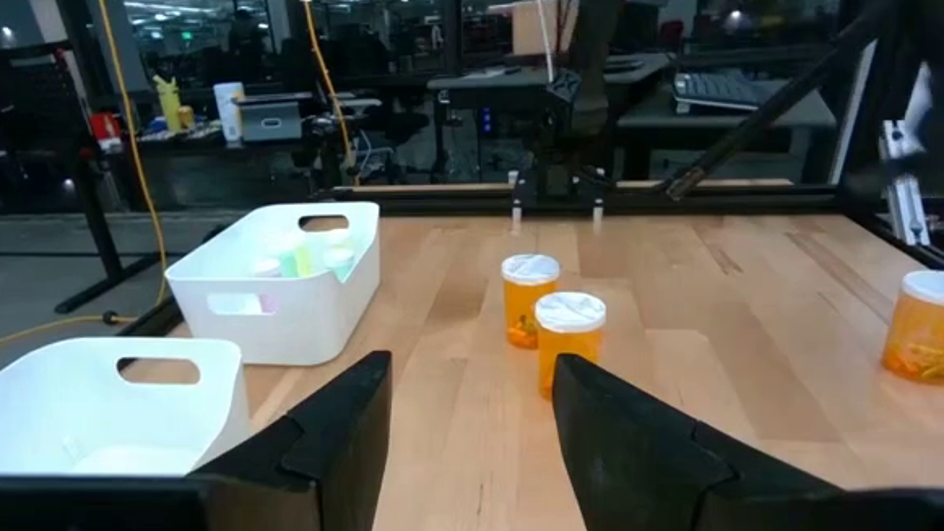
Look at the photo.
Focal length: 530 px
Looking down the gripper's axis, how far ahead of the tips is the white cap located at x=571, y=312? 22.7 cm
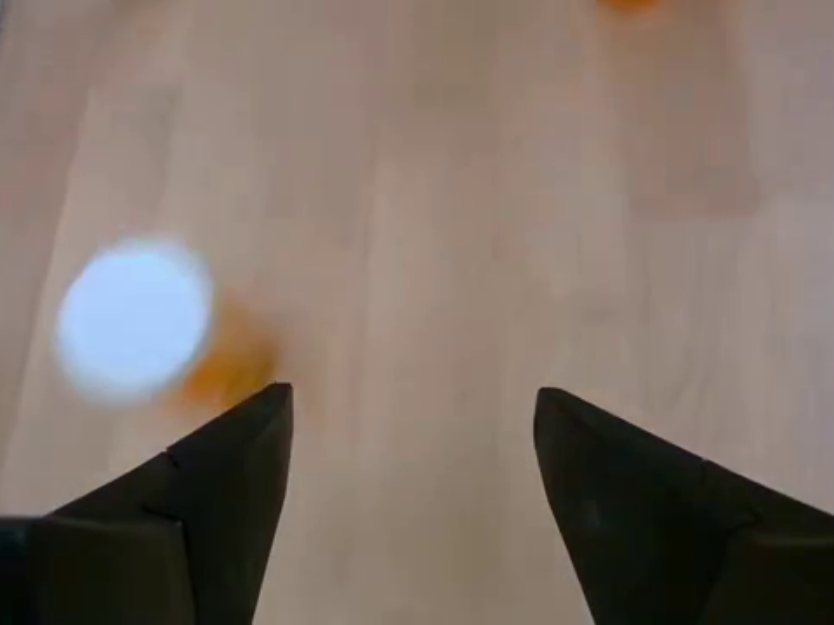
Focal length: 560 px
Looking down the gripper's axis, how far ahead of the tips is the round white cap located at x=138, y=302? 4.8 cm
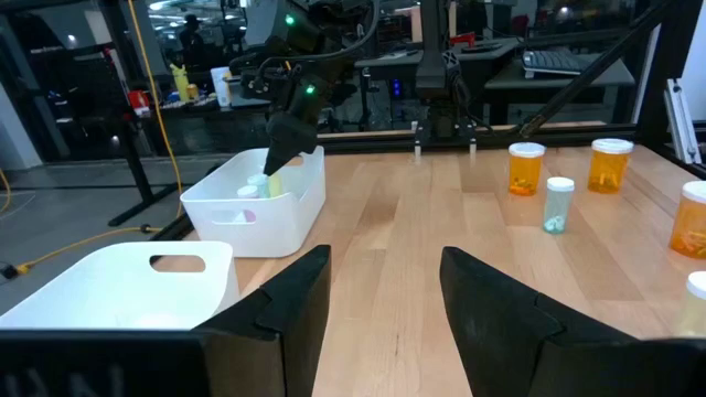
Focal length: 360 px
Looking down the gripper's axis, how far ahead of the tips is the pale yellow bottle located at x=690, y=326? 12.7 cm
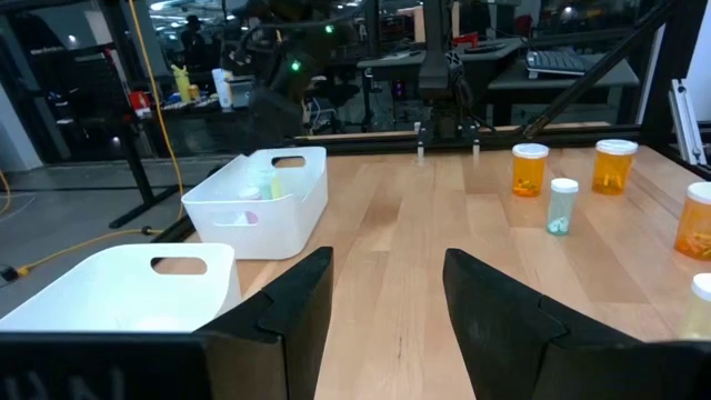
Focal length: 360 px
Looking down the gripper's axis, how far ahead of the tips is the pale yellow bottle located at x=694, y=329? 12.8 cm
